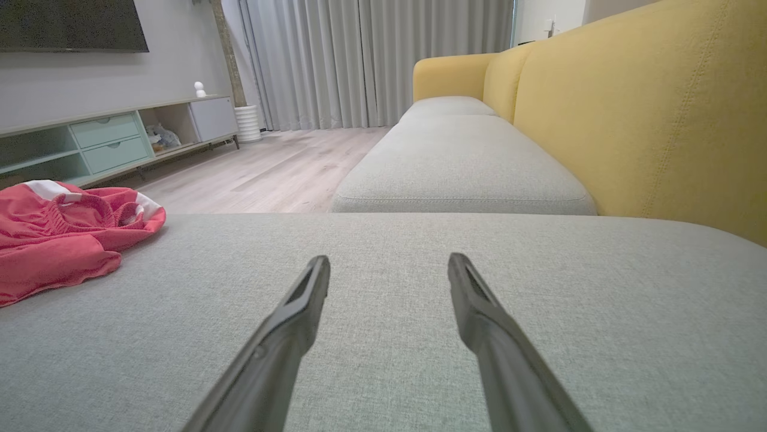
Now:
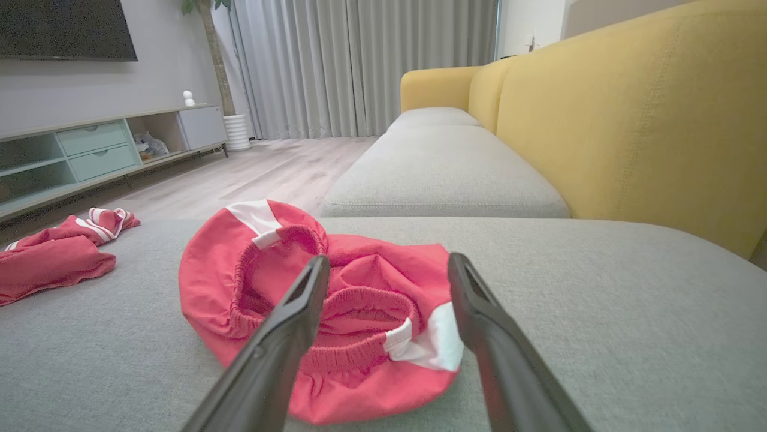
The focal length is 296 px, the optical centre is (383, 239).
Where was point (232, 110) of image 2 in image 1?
[243, 101]
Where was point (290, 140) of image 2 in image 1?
[301, 131]
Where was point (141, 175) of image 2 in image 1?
[153, 167]
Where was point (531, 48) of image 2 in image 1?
[550, 33]
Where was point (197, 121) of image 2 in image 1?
[208, 112]
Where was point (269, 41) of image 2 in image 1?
[280, 30]
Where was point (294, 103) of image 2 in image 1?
[305, 93]
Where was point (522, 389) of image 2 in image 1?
on the gripper
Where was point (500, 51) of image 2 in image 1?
[516, 38]
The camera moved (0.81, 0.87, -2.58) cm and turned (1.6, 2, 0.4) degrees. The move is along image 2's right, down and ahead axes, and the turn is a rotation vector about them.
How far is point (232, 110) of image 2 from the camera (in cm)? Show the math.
Match in image 1: (243, 101)
Lens distortion: small
Without the rotation = (243, 101) rotated by (-1.6, -2, -0.4) degrees = (231, 110)
Parallax in x = 231 - 232 = -1 px, too small to triangulate
Depth ≈ 307.4 cm
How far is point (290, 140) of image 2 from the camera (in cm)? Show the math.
Match in image 1: (301, 131)
Lens distortion: small
Without the rotation = (301, 131) rotated by (-1.6, -2, -0.4) degrees = (290, 140)
Parallax in x = 290 - 290 = 0 px, too small to triangulate
Depth ≈ 362.4 cm
